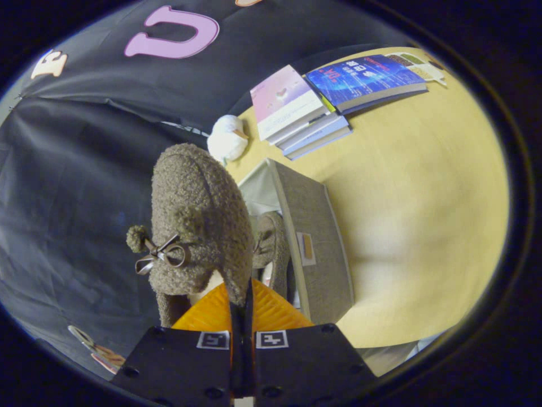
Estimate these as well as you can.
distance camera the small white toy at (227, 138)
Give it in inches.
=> 20.5 in, roughly.
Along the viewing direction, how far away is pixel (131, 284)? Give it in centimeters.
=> 48.9 cm from the camera.
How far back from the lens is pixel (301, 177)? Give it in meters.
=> Roughly 0.291 m from the viewpoint.
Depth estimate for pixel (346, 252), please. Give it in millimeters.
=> Roughly 305 mm from the viewpoint.
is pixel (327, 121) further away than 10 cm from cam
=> Yes
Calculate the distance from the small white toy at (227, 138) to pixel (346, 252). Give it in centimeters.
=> That's roughly 47.2 cm.
